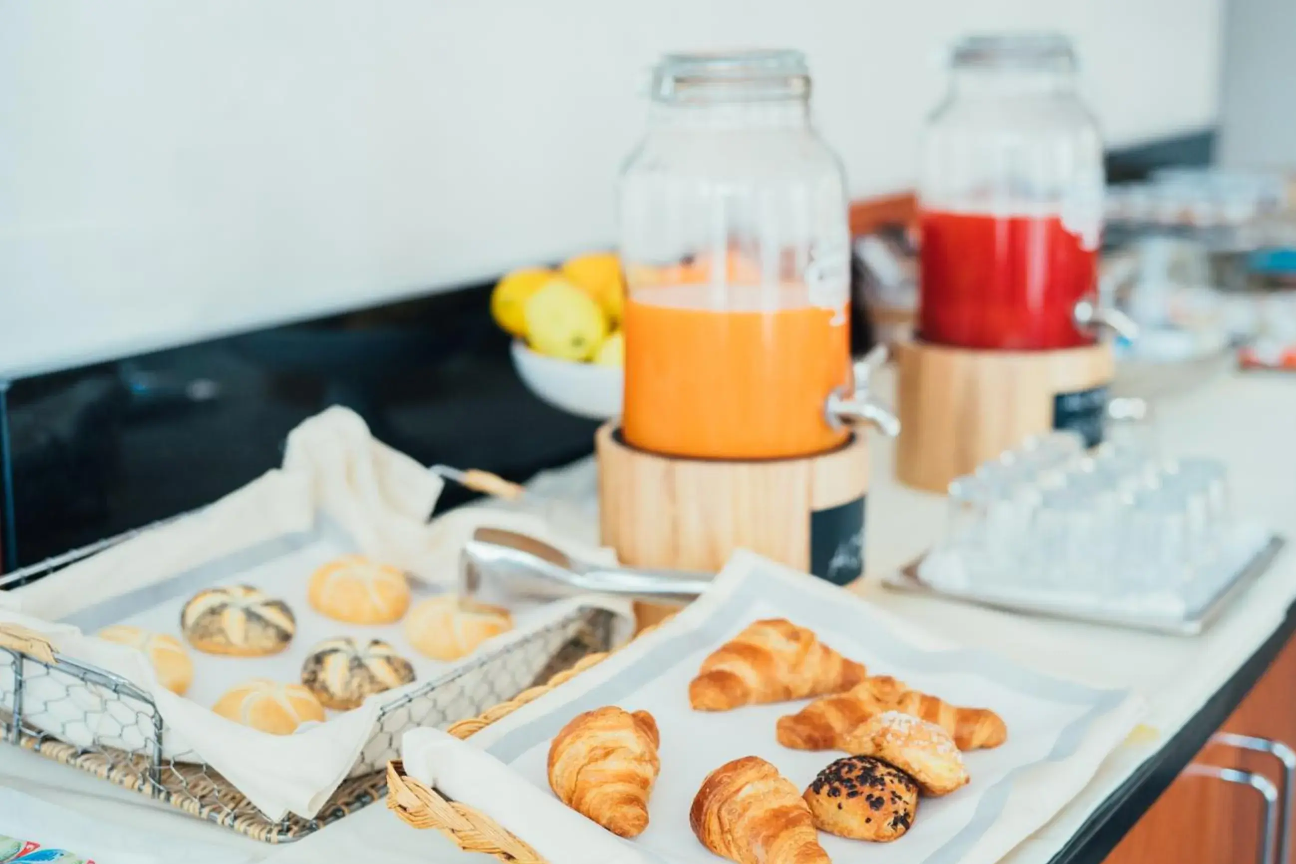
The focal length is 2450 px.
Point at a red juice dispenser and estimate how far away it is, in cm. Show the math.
Position in the image: (1003, 264)
Opposite edges: (972, 470), (1026, 35)
Size in the image = sqrt((1026 - 972)^2 + (470 - 35)^2) = 438 px
Actual size: about 38.3 cm
Distance from the camera = focal length * actual size / size in the image = 2450 * 38.3 / 438 = 214.2 cm
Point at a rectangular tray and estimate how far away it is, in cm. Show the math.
Position in the image: (1102, 615)
Opposite edges: (890, 588), (1261, 573)
Size in the image = sqrt((1261 - 890)^2 + (588 - 573)^2) = 371 px
Actual size: about 27.5 cm
Distance from the camera = focal length * actual size / size in the image = 2450 * 27.5 / 371 = 181.6 cm
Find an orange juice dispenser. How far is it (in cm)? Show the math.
Position in the image: (737, 330)
Opposite edges: (732, 51), (741, 545)
Size in the image = sqrt((741 - 732)^2 + (545 - 51)^2) = 494 px
Actual size: about 35.5 cm
Distance from the camera = focal length * actual size / size in the image = 2450 * 35.5 / 494 = 176.1 cm
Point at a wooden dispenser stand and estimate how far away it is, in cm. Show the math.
Position in the image: (734, 509)
Opposite edges: (599, 500), (863, 515)
Size in the image = sqrt((863 - 599)^2 + (515 - 500)^2) = 264 px
Actual size: about 18.9 cm
Distance from the camera = focal length * actual size / size in the image = 2450 * 18.9 / 264 = 175.4 cm
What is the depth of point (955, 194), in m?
2.21
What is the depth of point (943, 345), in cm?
215.4
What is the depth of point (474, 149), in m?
2.09
